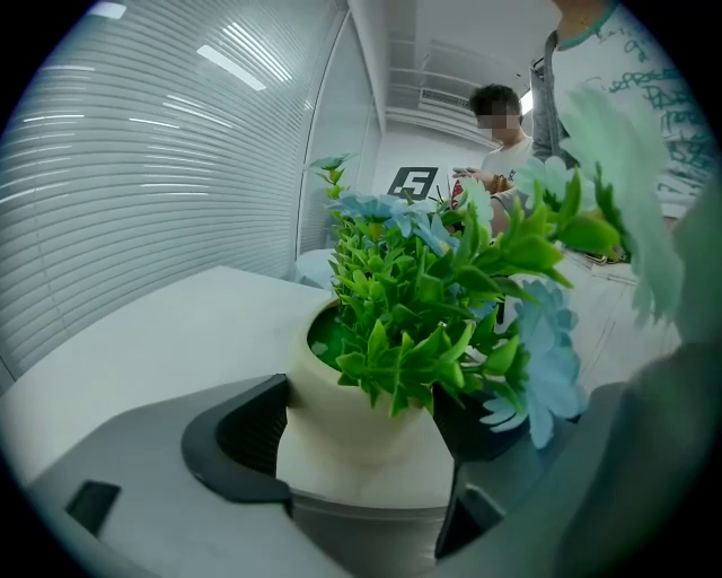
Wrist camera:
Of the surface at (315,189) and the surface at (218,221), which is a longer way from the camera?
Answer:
the surface at (315,189)
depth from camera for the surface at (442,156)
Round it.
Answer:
about 231 cm
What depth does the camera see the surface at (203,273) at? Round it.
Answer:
about 33 cm
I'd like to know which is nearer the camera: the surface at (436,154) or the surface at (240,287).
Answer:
the surface at (240,287)
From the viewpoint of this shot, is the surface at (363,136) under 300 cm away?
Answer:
yes
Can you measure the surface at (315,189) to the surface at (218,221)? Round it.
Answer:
about 66 cm
